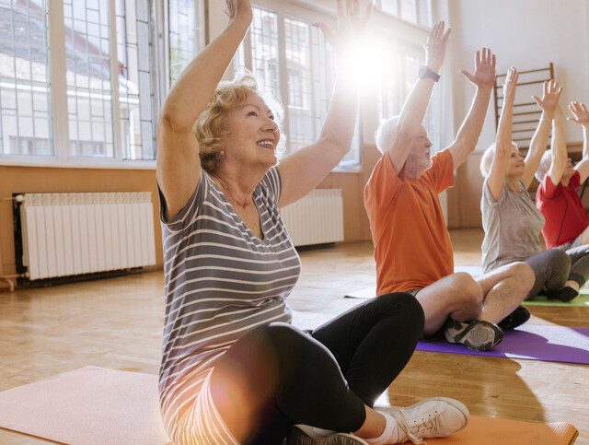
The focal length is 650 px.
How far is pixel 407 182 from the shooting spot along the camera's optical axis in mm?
2215

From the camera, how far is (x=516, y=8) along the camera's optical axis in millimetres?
8711

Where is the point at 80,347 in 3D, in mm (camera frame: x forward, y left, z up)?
(2584, 851, -498)

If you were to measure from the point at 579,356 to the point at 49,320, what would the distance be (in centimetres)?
242

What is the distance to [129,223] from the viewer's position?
5.04m

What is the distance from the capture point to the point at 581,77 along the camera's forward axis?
322 inches

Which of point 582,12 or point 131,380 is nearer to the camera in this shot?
point 131,380

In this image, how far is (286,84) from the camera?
21.4 ft

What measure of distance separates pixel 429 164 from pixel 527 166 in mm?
1342

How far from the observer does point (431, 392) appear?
5.96ft

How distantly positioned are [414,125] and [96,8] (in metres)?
3.69

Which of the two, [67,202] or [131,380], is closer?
[131,380]

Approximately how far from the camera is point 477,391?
5.92ft

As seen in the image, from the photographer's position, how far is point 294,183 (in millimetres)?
1562

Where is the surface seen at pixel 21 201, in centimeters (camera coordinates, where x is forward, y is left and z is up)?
(441, 185, 14)

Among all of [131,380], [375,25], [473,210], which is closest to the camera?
[131,380]

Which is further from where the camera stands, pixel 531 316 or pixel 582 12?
pixel 582 12

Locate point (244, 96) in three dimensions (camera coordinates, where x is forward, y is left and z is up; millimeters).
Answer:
(1363, 105, 265)

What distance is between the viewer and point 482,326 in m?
2.27

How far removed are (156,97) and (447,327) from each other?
3745 mm

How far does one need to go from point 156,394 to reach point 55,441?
38cm

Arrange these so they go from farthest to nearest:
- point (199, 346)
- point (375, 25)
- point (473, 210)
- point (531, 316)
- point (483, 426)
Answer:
point (473, 210) > point (375, 25) > point (531, 316) > point (483, 426) > point (199, 346)

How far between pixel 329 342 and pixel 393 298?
6.7 inches
